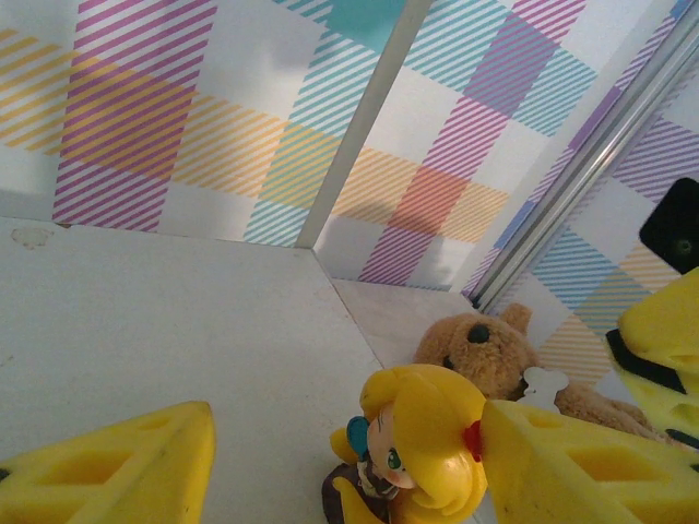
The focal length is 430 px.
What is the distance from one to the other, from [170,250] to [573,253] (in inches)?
23.40

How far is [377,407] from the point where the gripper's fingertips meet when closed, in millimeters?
17

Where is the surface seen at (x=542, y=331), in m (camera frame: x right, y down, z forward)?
(0.299, 0.102, 0.640)

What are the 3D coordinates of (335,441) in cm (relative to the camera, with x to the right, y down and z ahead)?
(-0.2, 5.5, 13.3)

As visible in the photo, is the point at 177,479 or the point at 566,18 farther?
the point at 566,18

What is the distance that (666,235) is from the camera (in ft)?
0.670

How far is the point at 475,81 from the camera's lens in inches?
18.07

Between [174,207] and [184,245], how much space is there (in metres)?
0.250

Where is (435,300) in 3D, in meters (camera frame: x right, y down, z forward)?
(0.133, 0.054, 0.619)

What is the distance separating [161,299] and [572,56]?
0.530 metres

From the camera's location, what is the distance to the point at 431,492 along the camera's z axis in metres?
0.094

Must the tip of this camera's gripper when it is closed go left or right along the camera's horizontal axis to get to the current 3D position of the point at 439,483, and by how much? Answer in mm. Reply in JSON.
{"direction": "right", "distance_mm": 20}

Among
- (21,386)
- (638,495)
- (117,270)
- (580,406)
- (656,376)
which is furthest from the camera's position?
(580,406)

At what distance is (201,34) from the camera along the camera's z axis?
0.334 metres

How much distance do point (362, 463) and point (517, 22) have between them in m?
0.470

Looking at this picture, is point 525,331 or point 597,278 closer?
point 525,331

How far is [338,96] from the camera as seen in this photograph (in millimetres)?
410

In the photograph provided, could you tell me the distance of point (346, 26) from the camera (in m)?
0.372

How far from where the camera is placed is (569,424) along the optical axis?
7.6 centimetres

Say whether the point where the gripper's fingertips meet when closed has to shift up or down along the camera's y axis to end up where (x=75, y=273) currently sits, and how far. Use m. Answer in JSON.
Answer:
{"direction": "up", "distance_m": 0.032}

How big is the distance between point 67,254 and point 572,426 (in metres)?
0.165

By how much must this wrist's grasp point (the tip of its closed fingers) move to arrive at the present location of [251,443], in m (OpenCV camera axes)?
(-0.028, 0.019, 0.036)

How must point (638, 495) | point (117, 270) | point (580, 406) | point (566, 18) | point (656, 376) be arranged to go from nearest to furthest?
point (638, 495) → point (656, 376) → point (117, 270) → point (580, 406) → point (566, 18)

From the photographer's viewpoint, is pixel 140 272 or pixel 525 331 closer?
pixel 140 272

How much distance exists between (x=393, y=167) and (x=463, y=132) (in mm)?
93

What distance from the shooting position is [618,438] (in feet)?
0.232

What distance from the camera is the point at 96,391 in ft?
0.394
